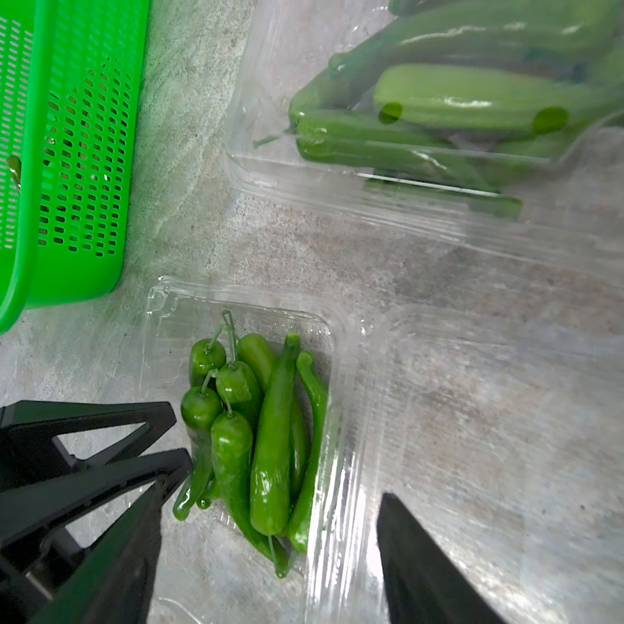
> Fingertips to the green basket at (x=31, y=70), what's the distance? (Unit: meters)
0.274 m
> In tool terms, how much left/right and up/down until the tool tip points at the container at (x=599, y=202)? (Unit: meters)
0.135 m to the right, 0.061 m up
